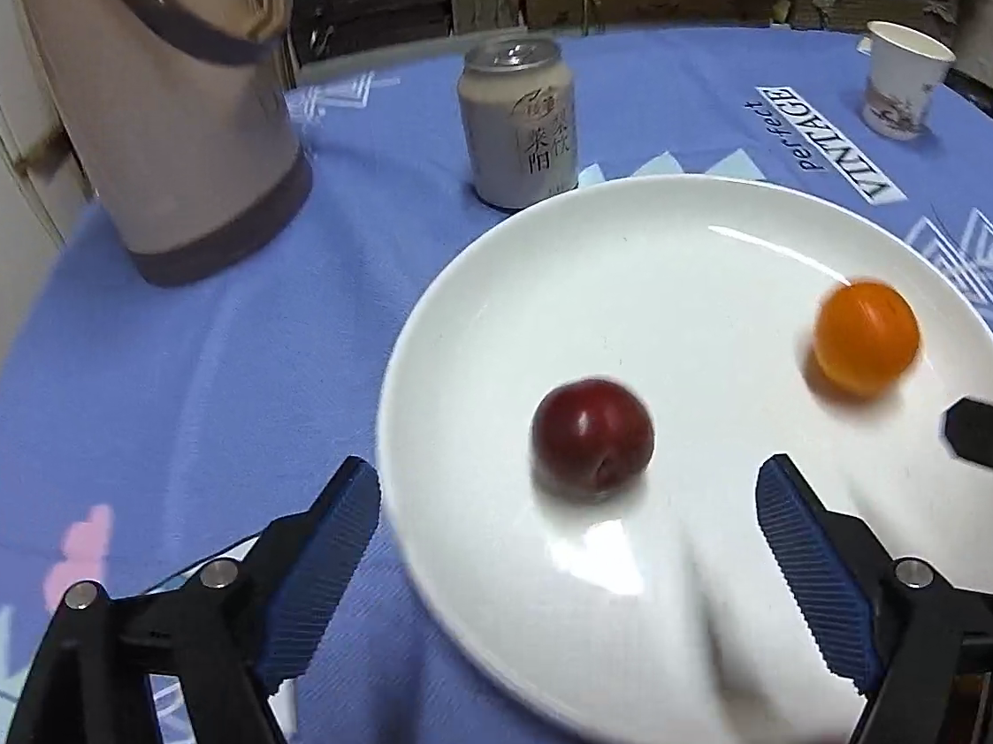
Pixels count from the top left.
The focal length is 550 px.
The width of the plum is 0.04 m.
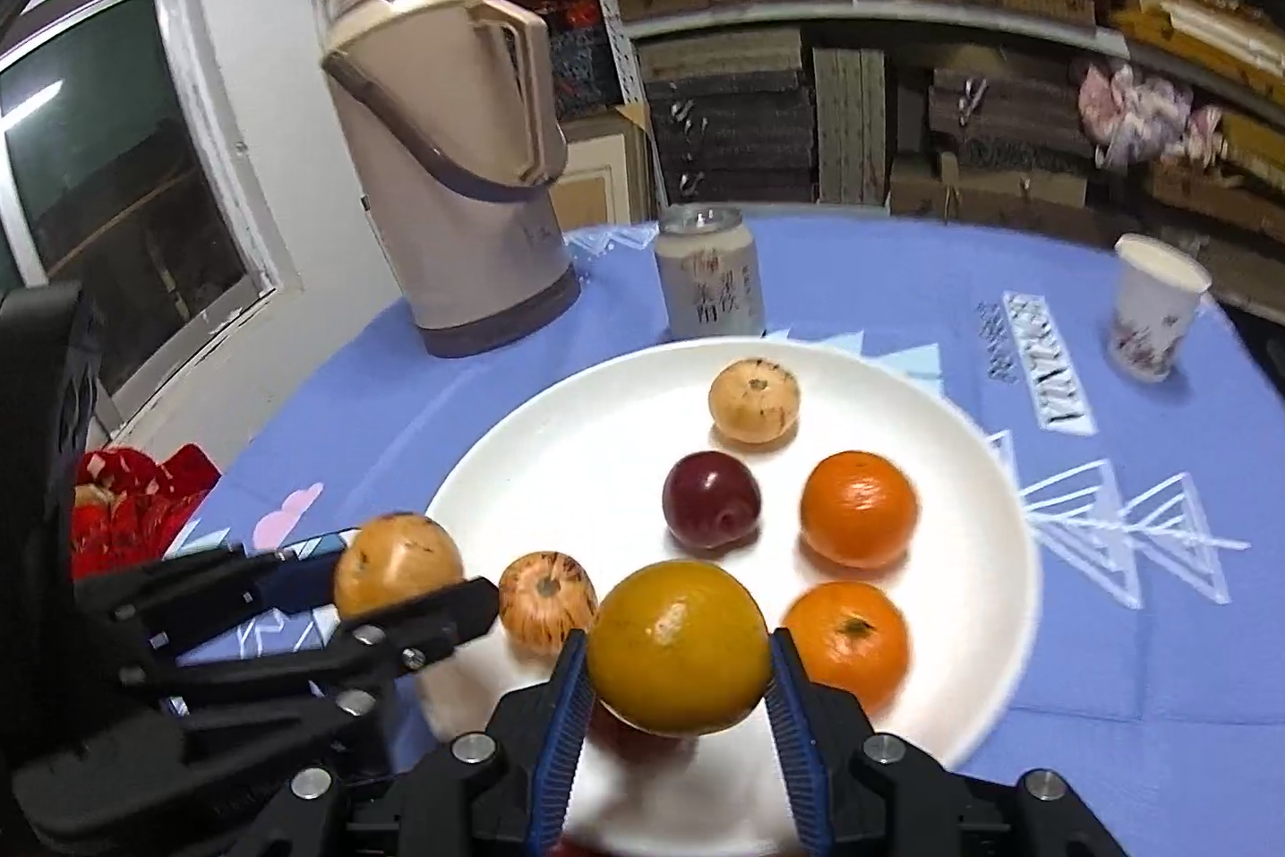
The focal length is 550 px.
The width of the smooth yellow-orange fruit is 0.03 m.
